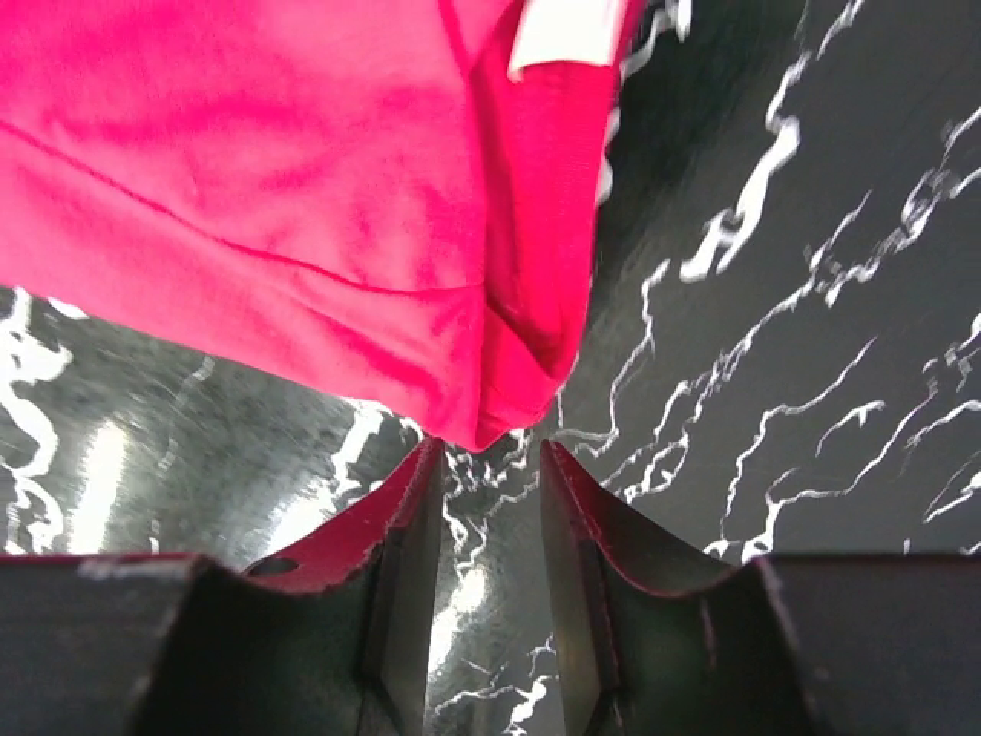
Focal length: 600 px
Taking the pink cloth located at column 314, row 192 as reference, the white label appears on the right side in the photo.
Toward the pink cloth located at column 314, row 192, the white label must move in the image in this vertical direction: down.
